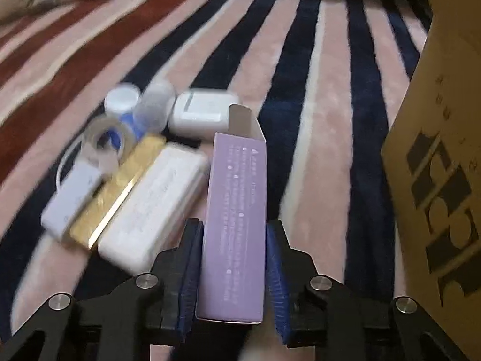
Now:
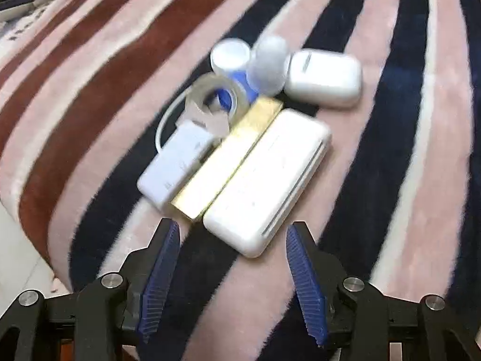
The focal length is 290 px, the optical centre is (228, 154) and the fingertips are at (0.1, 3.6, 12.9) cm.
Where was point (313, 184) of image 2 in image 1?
[195, 208]
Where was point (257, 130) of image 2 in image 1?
[142, 165]
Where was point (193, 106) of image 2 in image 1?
[87, 147]
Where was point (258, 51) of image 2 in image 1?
[145, 95]
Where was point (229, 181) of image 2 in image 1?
[118, 210]
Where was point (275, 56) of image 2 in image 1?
[160, 99]
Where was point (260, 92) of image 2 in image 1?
[146, 131]
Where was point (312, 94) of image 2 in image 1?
[193, 129]
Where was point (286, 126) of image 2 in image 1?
[169, 159]
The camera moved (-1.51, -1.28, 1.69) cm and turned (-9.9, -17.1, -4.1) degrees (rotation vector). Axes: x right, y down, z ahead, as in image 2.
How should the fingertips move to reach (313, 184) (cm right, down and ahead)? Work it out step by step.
Match in image 1: (195, 208)
Lens distortion: too large to triangulate
Estimated depth ≈ 15.0 cm
Right of the camera = (x − centre x) × depth ÷ focal length = (313 − 228) × 15.0 ÷ 290 = 4.4 cm
Down from the camera = (y − centre y) × depth ÷ focal length = (184 − 154) × 15.0 ÷ 290 = 1.6 cm
Offset = (right, down, depth) − fingertips = (4.4, 1.6, 15.0) − (0.1, 3.6, 12.9) = (4.3, -2.0, 2.1) cm
Between the fingers? no
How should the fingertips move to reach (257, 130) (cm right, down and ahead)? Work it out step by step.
Match in image 1: (142, 165)
Lens distortion: too large to triangulate
Estimated depth ≈ 16.1 cm
Right of the camera = (x − centre x) × depth ÷ focal length = (257 − 228) × 16.1 ÷ 290 = 1.6 cm
Down from the camera = (y − centre y) × depth ÷ focal length = (130 − 154) × 16.1 ÷ 290 = -1.3 cm
Offset = (right, down, depth) − fingertips = (1.6, -1.3, 16.1) − (0.1, 3.6, 12.9) = (1.5, -4.9, 3.2) cm
Between the fingers? no
